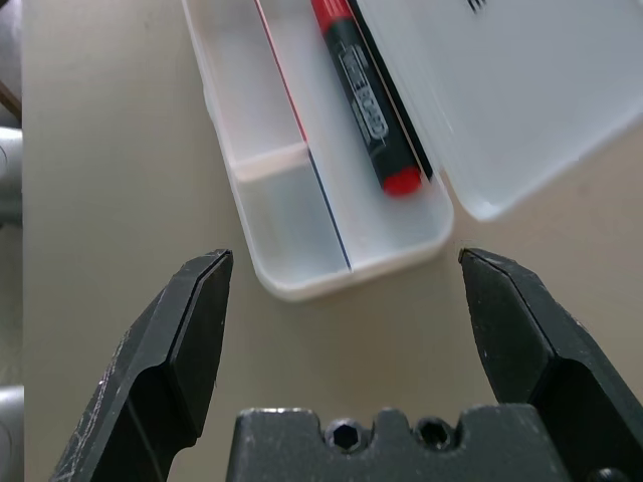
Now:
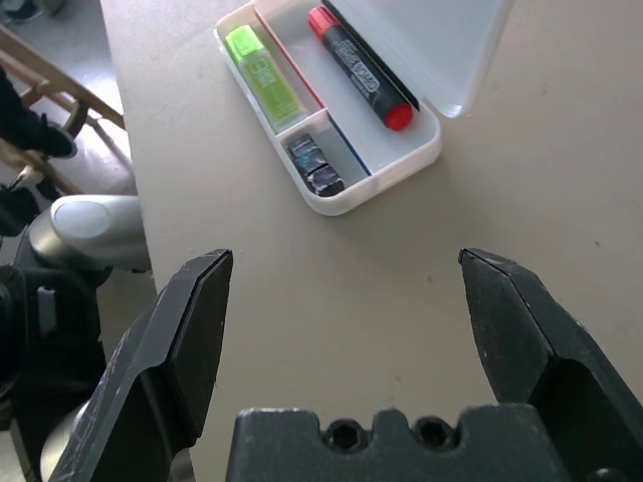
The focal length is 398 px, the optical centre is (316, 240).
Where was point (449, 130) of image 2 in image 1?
[460, 215]
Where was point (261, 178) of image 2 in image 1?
[202, 213]
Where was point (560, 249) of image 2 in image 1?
hidden
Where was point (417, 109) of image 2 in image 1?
[428, 179]
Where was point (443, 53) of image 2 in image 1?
[489, 131]
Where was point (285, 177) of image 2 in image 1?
[235, 221]
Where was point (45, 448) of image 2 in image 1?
out of view
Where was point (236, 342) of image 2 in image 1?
hidden
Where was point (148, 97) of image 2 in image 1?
[65, 37]
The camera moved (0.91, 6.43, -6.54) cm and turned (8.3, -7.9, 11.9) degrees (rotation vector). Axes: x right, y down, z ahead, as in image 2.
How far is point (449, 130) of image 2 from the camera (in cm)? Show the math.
Same point in image 1: (460, 215)
Lens distortion: small
Corrected for the turn = (460, 215) rotated by (-8.3, 7.9, -11.9) degrees = (522, 236)
Parallax in y = 236 - 130 = 106 px
Pixels from centre = 236 - 240 = -4 px
Depth = (focal length × move down - pixels from centre × move ahead) / parallax = (398 × 6.43 - (-4) × (-6.54)) / 106 = (2559.14 - 26.16) / 106 = 2532.98 / 106 = 23.9 cm
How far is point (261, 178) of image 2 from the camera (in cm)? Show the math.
Same point in image 1: (202, 213)
Lens distortion: small
Corrected for the turn = (202, 213) rotated by (-8.3, 7.9, -11.9) degrees = (262, 288)
Parallax in y = 288 - 178 = 110 px
Pixels from centre = 288 - 240 = 48 px
Depth = (focal length × move down - pixels from centre × move ahead) / parallax = (398 × 6.43 - 48 × (-6.54)) / 110 = (2559.14 - (-313.92)) / 110 = 2873.06 / 110 = 26.1 cm
